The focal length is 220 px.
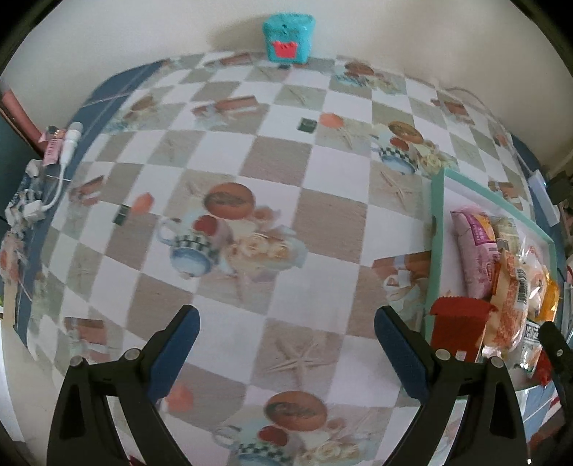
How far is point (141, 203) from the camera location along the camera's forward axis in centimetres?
21.5

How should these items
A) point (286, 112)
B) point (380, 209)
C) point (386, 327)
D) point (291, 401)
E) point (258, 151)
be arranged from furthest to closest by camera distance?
point (286, 112)
point (258, 151)
point (380, 209)
point (291, 401)
point (386, 327)

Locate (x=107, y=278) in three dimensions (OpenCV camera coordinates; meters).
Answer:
(-0.197, 0.046, 0.183)

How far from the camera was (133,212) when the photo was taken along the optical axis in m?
0.211

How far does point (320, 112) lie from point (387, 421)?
0.352 m

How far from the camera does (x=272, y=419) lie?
0.139m

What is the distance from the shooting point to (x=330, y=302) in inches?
6.95

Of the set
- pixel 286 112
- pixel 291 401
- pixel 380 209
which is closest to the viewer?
pixel 291 401

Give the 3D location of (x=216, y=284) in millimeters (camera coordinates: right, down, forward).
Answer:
(-61, 44, 183)

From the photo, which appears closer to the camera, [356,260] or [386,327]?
[386,327]

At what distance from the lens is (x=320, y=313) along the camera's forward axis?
17.3 cm

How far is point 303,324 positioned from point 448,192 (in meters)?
0.221

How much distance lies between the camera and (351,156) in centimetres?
23.1

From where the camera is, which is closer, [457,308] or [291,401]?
[457,308]

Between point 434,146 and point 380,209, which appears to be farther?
point 434,146

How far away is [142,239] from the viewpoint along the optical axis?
0.653 ft

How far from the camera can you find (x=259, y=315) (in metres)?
0.173

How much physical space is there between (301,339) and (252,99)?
0.984ft

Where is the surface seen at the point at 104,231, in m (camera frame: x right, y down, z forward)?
(-0.218, -0.005, 0.203)

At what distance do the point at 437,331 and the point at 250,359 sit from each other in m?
0.147

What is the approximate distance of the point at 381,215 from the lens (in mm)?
205

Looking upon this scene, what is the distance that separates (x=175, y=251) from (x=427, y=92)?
0.474 m

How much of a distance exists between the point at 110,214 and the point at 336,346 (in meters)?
0.287
